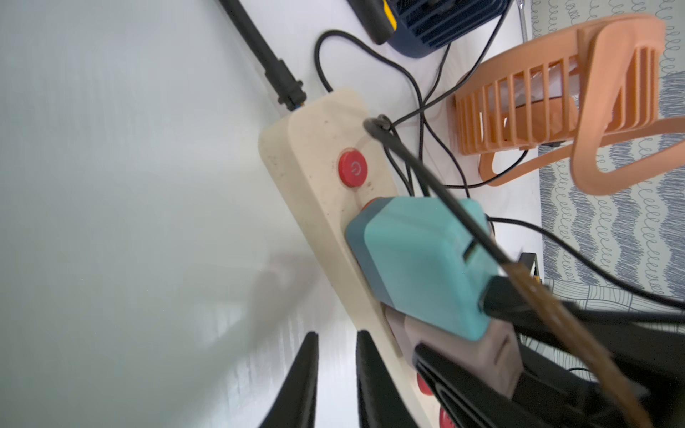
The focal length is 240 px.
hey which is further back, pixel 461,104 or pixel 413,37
Pixel 461,104 is the farther one.
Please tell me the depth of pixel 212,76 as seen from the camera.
The depth is 3.7 inches.
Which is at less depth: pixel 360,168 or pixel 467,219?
Pixel 467,219, it seems.
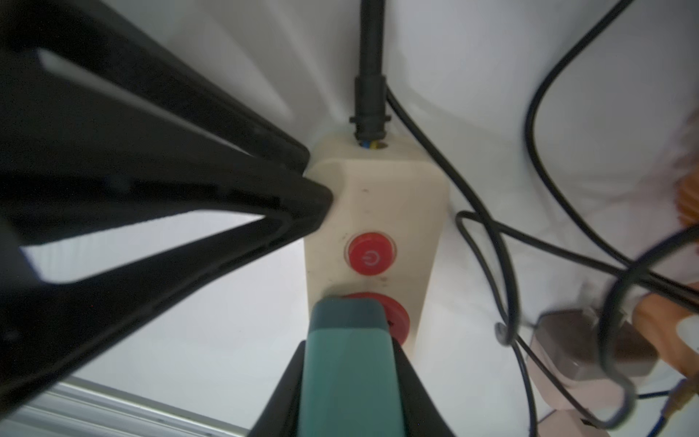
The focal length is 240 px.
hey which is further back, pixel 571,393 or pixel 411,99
Pixel 571,393 is the farther one.
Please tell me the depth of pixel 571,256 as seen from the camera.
The depth is 4.5 inches.
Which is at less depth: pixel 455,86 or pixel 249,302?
Pixel 455,86, it seems.
